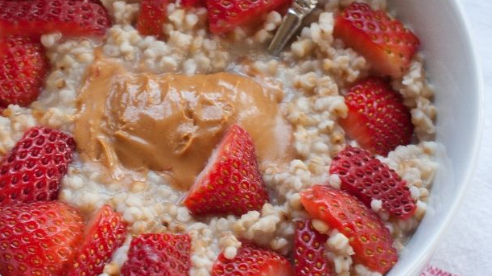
Measured along its longest side, the peanut butter dollop near column 173, row 120 is about 5.5 cm.
The distance from the camera to the red strawberry piece near column 51, row 18 is 47.1 cm.
The peanut butter dollop near column 173, row 120 is at a depth of 46.0 cm.
